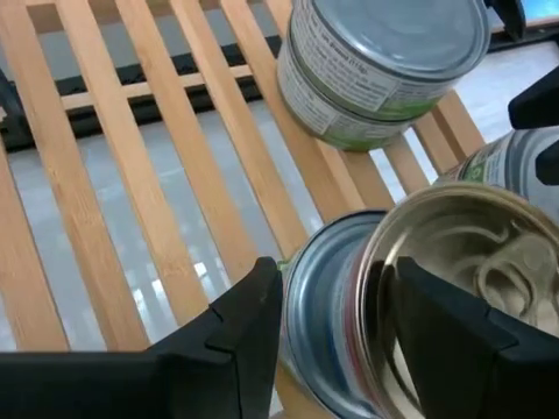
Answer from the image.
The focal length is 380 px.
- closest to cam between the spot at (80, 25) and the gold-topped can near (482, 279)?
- the gold-topped can near (482, 279)
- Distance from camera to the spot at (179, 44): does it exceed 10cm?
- yes
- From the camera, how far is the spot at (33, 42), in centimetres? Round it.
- 19cm
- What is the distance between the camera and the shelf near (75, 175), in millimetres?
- 172mm
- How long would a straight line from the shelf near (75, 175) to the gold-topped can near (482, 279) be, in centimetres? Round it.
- 17cm
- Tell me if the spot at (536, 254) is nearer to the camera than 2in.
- no
